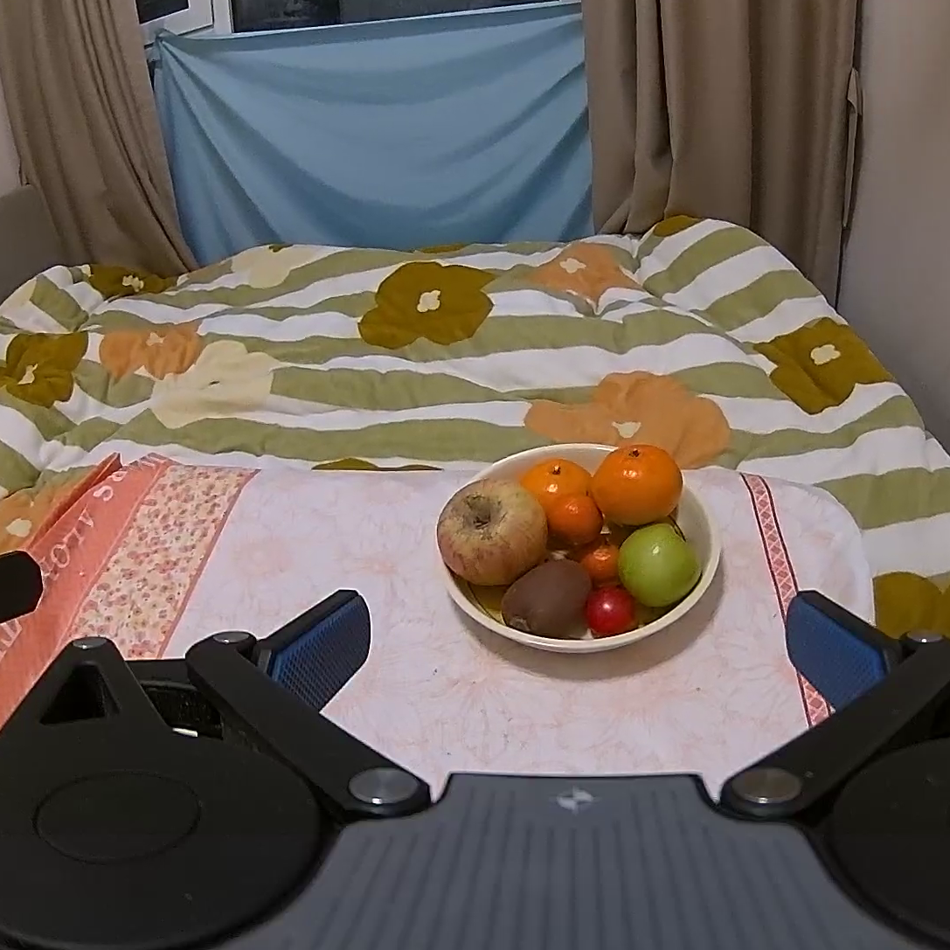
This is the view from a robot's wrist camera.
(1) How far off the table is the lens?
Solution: About 36.3 cm
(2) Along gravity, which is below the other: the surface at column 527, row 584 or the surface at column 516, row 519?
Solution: The surface at column 527, row 584
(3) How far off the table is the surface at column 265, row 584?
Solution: About 0.0 cm
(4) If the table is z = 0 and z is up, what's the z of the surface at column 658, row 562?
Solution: About 5.7 cm
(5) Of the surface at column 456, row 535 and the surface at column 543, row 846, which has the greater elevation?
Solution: The surface at column 543, row 846
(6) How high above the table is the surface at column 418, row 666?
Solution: About 0.0 cm
